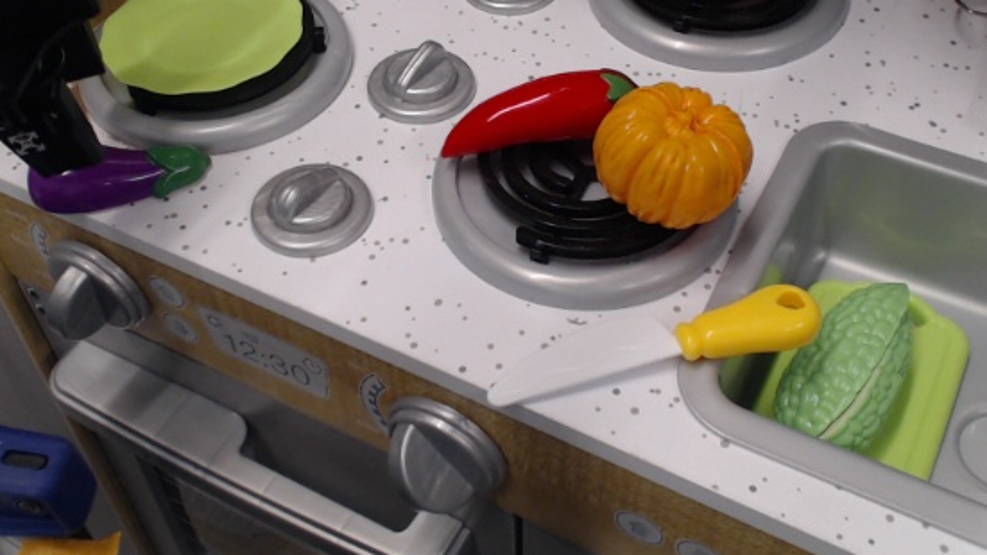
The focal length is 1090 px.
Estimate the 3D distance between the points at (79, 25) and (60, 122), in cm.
6.9
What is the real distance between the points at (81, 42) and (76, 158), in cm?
6.0
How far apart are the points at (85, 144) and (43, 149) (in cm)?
1.9
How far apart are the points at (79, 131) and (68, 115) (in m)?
0.010
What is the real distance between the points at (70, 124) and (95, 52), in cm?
7.2
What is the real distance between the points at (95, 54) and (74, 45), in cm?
1.0
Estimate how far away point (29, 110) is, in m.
0.399
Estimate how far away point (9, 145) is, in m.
0.410
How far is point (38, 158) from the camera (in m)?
0.429
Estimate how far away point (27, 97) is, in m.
0.395
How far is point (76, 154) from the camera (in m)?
0.433
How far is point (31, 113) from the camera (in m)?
0.400
